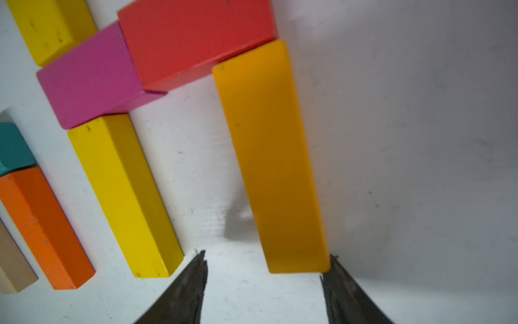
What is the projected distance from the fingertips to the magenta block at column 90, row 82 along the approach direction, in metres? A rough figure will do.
For the fingertips to be even with the magenta block at column 90, row 82, the arm must advance 0.03 m.

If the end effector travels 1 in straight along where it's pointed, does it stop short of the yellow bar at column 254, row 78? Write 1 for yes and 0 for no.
0

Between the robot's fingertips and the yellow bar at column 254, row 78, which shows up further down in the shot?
In the shot, the robot's fingertips appear further down.

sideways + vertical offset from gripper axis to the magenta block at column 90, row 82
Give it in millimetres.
Aligning the claw with the magenta block at column 90, row 82 in gripper coordinates takes 85 mm left and 81 mm up.

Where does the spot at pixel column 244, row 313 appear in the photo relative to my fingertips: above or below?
The spot at pixel column 244, row 313 appears below the fingertips in the photo.

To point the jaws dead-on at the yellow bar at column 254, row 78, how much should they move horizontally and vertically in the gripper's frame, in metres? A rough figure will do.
In the gripper's frame, pointing the fingers straight at the yellow bar at column 254, row 78 calls for a shift of 0.01 m left and 0.08 m up.

